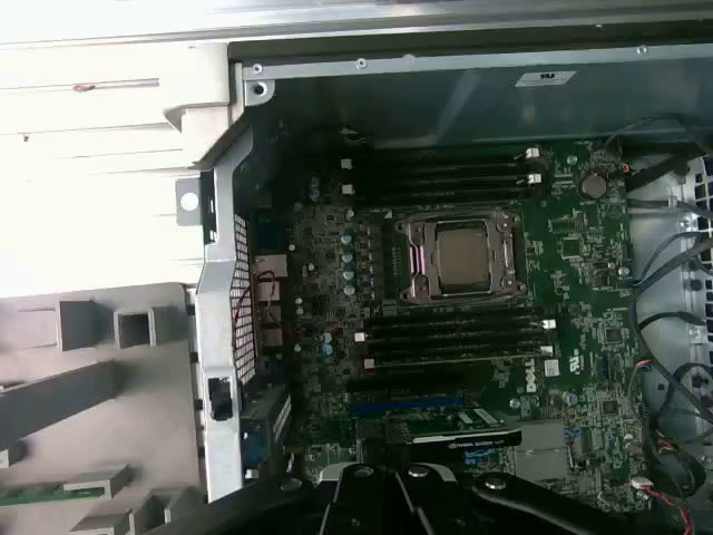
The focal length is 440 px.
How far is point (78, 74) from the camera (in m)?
0.377
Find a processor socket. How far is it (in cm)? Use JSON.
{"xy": [461, 256], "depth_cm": 35.2}
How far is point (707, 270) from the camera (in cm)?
35.6
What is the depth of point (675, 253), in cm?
36.8
